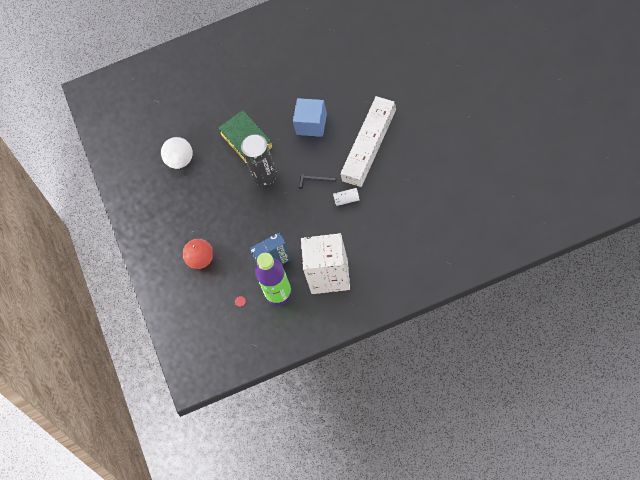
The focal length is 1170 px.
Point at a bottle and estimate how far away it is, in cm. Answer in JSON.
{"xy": [273, 279], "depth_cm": 225.1}
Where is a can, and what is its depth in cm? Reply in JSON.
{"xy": [259, 159], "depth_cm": 237.4}
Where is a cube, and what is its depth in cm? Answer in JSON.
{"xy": [309, 117], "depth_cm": 246.9}
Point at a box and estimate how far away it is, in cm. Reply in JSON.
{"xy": [272, 248], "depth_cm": 232.1}
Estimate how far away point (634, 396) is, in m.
2.803
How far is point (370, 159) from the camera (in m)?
2.446
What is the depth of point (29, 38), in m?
3.500
